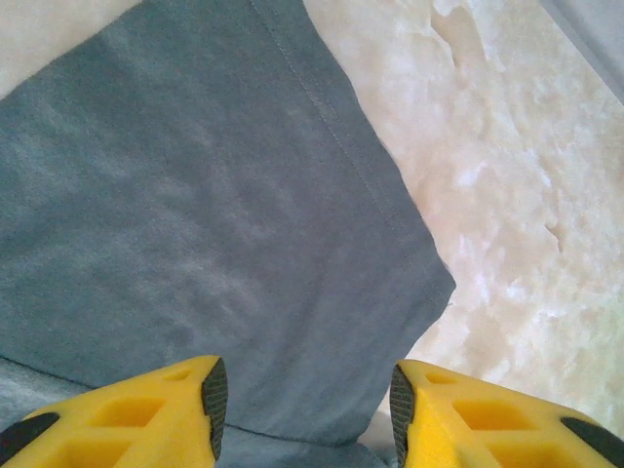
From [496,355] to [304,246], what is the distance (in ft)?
0.541

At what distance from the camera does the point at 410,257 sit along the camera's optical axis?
216 mm

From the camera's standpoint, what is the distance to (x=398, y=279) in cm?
21.4

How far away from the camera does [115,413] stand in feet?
0.232

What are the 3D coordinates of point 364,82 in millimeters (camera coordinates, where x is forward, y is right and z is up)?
(191, 29, 77)

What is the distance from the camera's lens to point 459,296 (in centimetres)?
23.6

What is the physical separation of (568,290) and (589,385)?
93mm

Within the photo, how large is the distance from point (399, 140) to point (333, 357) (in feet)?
0.393

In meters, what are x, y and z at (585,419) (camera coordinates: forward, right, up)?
(0.064, 0.047, -0.031)

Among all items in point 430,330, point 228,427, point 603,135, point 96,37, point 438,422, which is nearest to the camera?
point 438,422

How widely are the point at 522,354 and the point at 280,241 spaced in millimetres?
202

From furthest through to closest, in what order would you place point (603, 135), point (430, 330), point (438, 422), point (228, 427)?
point (603, 135), point (430, 330), point (228, 427), point (438, 422)

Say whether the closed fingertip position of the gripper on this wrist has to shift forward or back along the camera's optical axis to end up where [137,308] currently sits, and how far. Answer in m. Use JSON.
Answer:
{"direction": "forward", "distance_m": 0.066}

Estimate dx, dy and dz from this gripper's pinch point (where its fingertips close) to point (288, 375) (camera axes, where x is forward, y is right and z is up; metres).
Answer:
(0.099, -0.010, -0.036)

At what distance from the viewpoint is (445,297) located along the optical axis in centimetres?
23.1

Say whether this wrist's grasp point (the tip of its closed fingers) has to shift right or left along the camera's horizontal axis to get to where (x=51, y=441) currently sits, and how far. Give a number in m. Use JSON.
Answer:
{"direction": "left", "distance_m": 0.039}

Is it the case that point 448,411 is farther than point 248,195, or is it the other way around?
point 248,195

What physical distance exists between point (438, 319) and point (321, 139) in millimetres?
129

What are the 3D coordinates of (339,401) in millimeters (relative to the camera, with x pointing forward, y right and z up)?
(208, 19, -89)

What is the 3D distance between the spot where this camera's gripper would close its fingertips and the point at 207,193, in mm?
100

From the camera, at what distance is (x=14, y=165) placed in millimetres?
137

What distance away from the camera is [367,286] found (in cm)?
20.6

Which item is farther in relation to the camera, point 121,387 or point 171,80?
point 171,80

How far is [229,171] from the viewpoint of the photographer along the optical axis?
169 millimetres

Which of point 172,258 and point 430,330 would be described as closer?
point 172,258

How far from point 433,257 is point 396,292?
31 mm

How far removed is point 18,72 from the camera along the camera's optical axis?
134 mm
